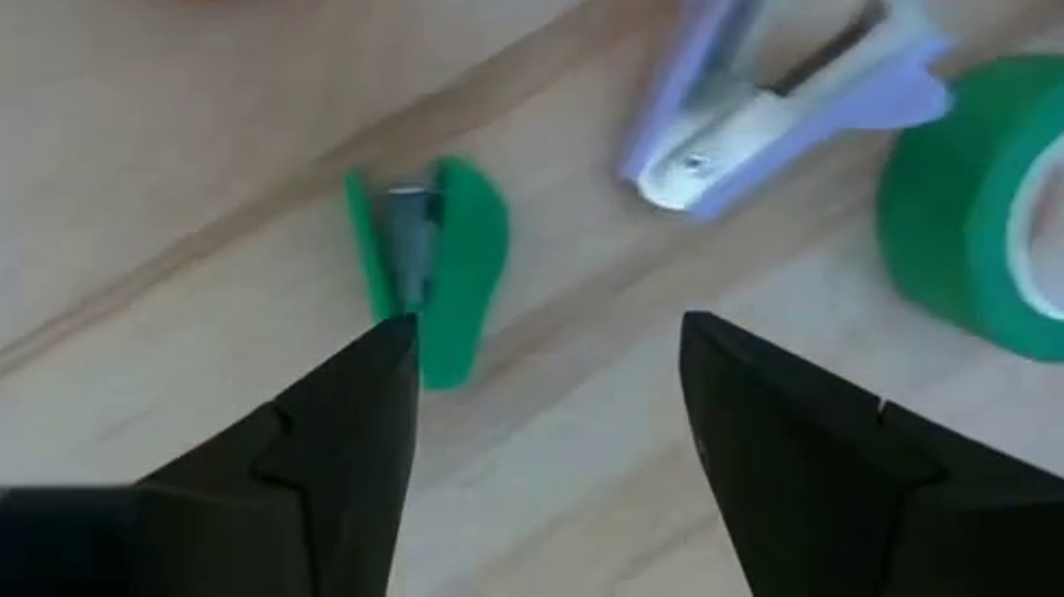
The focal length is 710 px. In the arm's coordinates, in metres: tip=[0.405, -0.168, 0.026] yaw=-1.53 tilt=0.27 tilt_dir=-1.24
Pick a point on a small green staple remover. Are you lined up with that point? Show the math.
Small green staple remover: pixel (426, 259)
Going straight down, the gripper lands at: (496, 274)
Gap right in the picture ~ -0.017 m
Gap up in the picture ~ 0.010 m
Picture right, in the arm's axes = (cos(yaw), sin(yaw)) = (cos(-1.53), sin(-1.53)) = (0.041, -0.999)
Picture up, in the arm's axes = (-sin(yaw), cos(yaw)) = (0.999, 0.041)
Move = gap right * picture right + gap up * picture up = -0.017 * (0.041, -0.999) + 0.010 * (0.999, 0.041) = (0.009, 0.017) m
Target = tip + move = (0.405, -0.168) + (0.009, 0.017) = (0.414, -0.151) m
Length of the move = sqrt(0.009**2 + 0.017**2) = 0.019 m
Lined up (within 0.02 m)? 0.019 < 0.02, so yes
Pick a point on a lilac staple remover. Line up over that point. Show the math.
Lilac staple remover: pixel (702, 153)
Going straight down, the gripper lands at: (496, 274)
Gap right in the picture ~ 0.034 m
Gap up in the picture ~ 0.025 m
Picture right, in the arm's axes = (cos(yaw), sin(yaw)) = (cos(-1.53), sin(-1.53)) = (0.041, -0.999)
Picture up, in the arm's axes = (-sin(yaw), cos(yaw)) = (0.999, 0.041)
Move = gap right * picture right + gap up * picture up = 0.034 * (0.041, -0.999) + 0.025 * (0.999, 0.041) = (0.026, -0.033) m
Target = tip + move = (0.405, -0.168) + (0.026, -0.033) = (0.431, -0.201) m
Length of the move = sqrt(0.026**2 + (-0.033)**2) = 0.042 m
Lined up before moving (within 0.02 m)? 0.042 >= 0.02, so no
